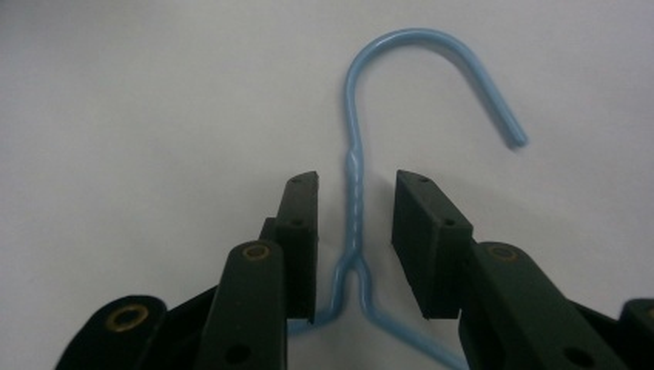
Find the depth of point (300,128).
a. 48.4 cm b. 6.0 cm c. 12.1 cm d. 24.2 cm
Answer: c. 12.1 cm
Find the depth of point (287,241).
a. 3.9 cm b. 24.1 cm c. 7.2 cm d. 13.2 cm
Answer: c. 7.2 cm
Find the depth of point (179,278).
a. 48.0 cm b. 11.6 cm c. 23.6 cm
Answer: b. 11.6 cm
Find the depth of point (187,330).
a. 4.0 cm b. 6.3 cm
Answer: b. 6.3 cm
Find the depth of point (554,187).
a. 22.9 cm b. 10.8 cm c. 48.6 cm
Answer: b. 10.8 cm
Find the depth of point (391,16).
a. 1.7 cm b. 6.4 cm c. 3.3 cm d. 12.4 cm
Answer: d. 12.4 cm
